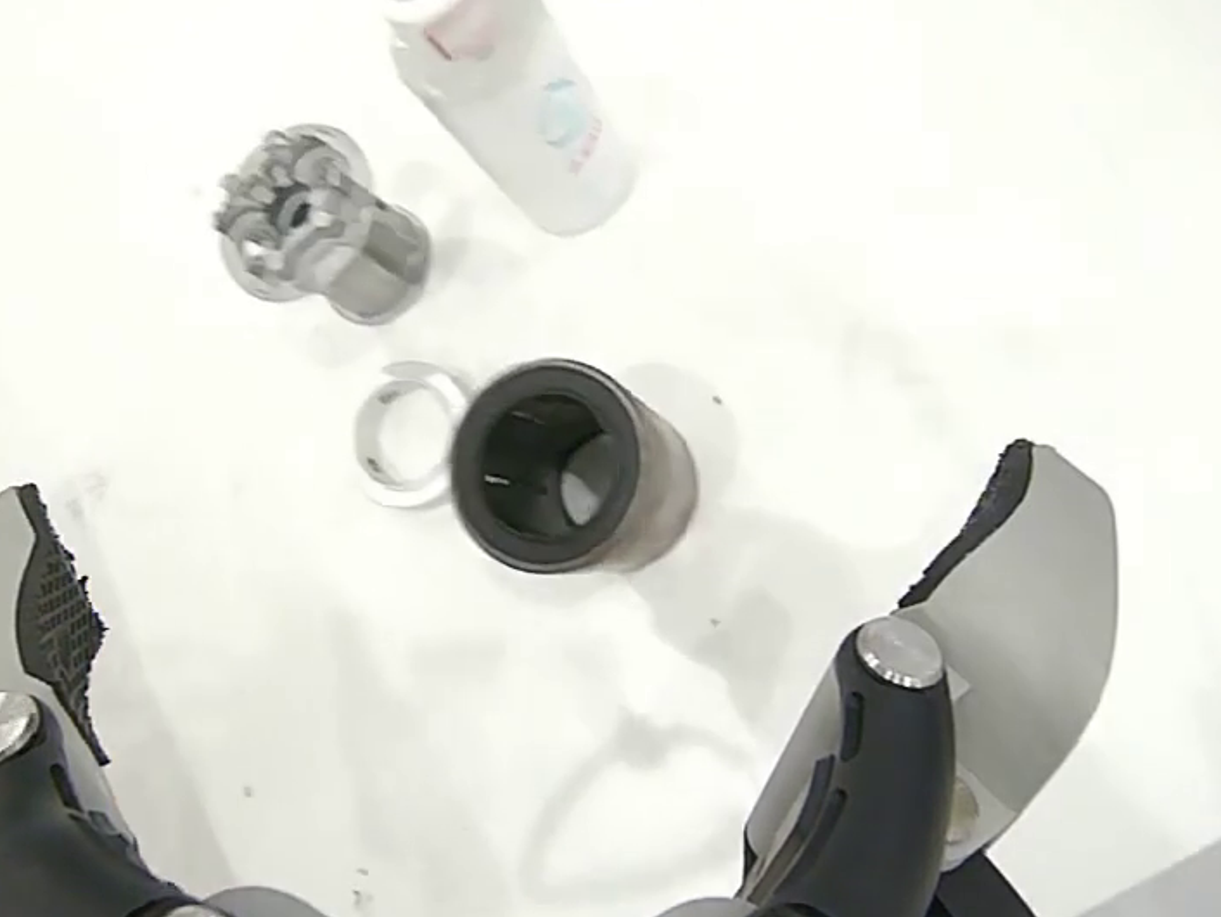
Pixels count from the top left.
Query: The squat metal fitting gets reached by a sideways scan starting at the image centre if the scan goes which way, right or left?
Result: left
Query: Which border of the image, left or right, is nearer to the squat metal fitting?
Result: left
